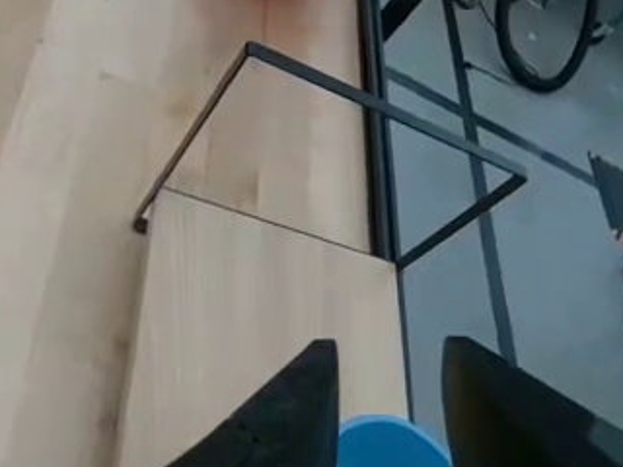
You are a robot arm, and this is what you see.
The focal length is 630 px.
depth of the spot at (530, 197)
It's roughly 229.7 centimetres from the lens.
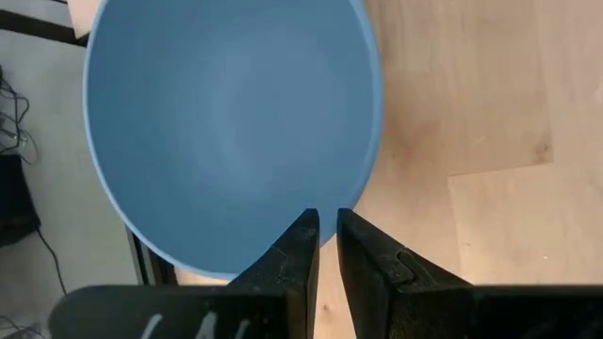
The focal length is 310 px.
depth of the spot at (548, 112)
It's roughly 13.5 centimetres from the lens.
